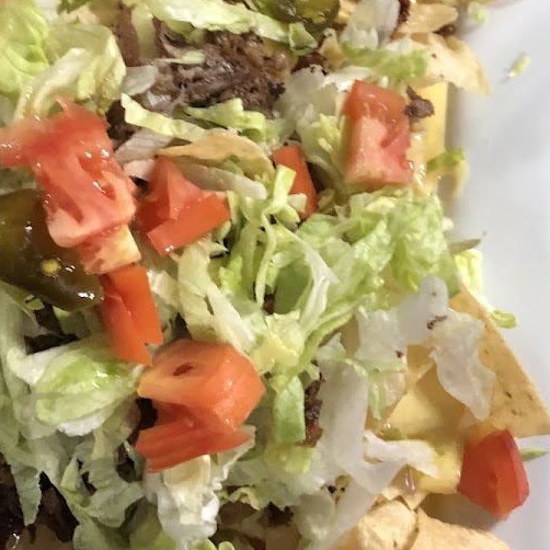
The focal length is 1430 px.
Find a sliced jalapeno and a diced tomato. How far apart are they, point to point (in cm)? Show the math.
Sliced jalapeno: at (21, 249), depth ≈ 34.8 cm
Diced tomato: at (71, 173), depth ≈ 35.2 cm
Offset in the image plane ≈ 2.2 cm
Depth offset = 35.2 − 34.8 = 0.4 cm
Straight-line distance = √(offset in the image plane² + depth offset²) = √(2.2² + 0.4²) = 2.2 cm
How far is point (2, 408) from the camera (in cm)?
36.9
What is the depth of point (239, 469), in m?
0.381
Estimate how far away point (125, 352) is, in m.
0.360
